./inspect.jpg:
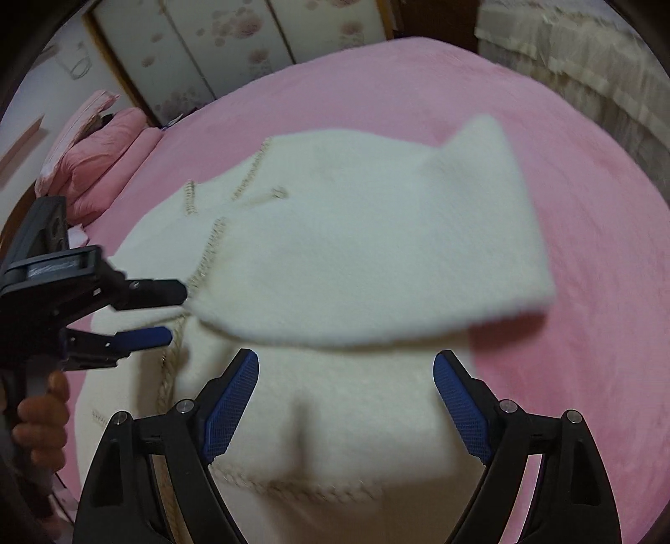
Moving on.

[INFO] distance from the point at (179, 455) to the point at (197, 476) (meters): 0.010
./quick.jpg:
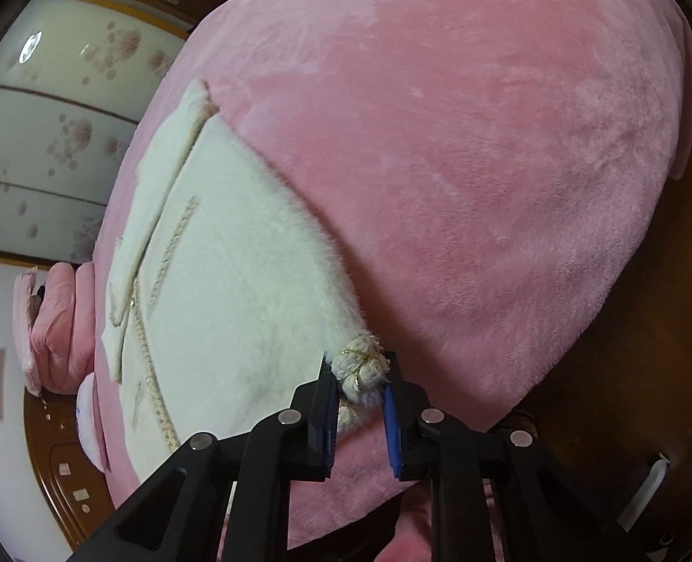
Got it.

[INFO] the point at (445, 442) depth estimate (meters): 0.065
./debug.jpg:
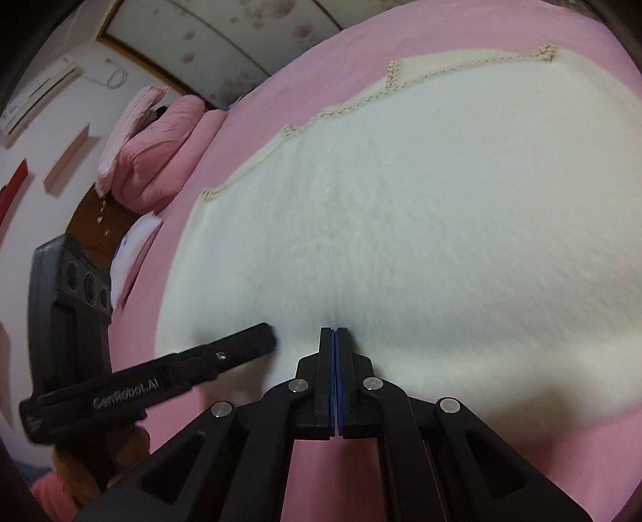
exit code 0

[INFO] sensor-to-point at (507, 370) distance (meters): 0.077
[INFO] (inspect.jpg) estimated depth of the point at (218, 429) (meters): 0.067
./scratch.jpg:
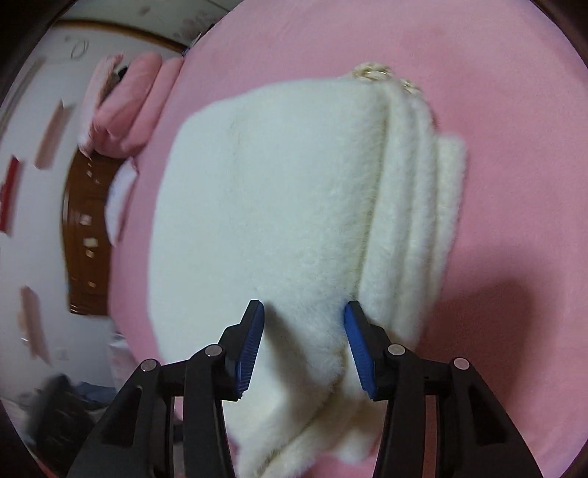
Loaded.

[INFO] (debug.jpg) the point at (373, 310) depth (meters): 0.129
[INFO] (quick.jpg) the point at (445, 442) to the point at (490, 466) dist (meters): 0.016
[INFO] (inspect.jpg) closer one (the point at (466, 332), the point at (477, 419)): point at (477, 419)
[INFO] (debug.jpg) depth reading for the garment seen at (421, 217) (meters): 0.131
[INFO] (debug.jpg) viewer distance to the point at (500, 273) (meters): 0.093
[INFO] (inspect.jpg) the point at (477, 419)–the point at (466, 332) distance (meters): 0.087
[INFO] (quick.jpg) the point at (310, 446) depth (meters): 0.070
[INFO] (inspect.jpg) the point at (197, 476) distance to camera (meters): 0.041
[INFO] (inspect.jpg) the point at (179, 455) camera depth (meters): 0.046
